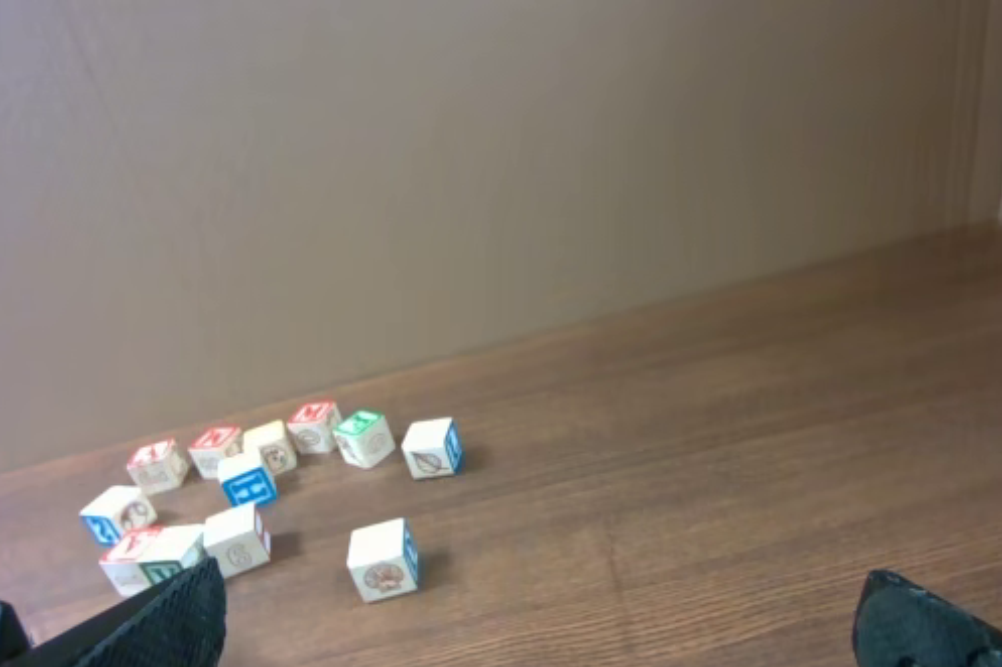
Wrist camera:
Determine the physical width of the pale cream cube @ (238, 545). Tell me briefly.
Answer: Edge to edge, the pale cream cube @ (238, 545) spans 3.6 centimeters.
